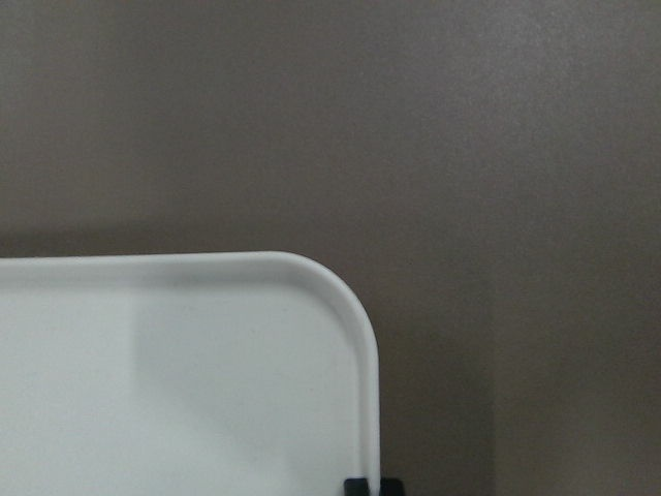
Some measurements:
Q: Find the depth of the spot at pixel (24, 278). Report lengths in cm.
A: about 18.4 centimeters
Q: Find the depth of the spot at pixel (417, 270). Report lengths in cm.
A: about 17.8 centimeters
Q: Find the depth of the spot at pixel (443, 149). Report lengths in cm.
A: about 17.9 centimeters
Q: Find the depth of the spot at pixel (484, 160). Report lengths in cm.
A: about 17.7 centimeters
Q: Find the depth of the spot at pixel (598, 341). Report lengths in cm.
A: about 16.7 centimeters
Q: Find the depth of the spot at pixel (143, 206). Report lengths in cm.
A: about 19.7 centimeters
